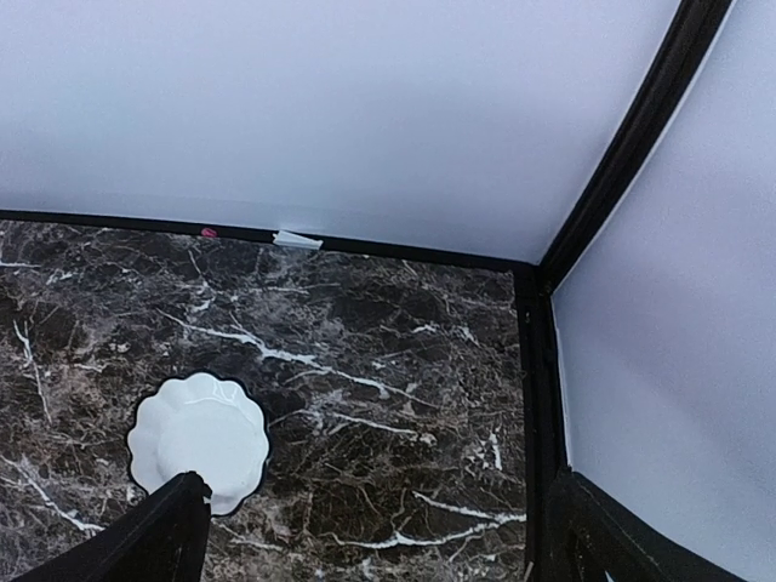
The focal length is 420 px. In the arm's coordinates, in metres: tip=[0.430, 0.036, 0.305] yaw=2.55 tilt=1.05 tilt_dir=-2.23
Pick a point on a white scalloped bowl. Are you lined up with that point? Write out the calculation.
White scalloped bowl: at (200, 424)
Where the gripper would land if lowered straight down: (344, 532)
Gap right in the image: about -0.143 m
Gap up in the image: about 0.092 m
Image right, in the arm's axes = (cos(yaw), sin(yaw)) = (cos(2.55), sin(2.55)) = (-0.830, 0.558)
Image up, in the arm's axes = (-sin(yaw), cos(yaw)) = (-0.558, -0.830)
Move = gap right * image right + gap up * image up = -0.143 * (-0.830, 0.558) + 0.092 * (-0.558, -0.830) = (0.067, -0.156) m
Target = tip + move = (0.430, 0.036) + (0.067, -0.156) = (0.497, -0.120) m
Length of the move = sqrt(0.067^2 + (-0.156)^2) = 0.170 m
Lined up (within 0.02 m)? 0.170 >= 0.02, so no
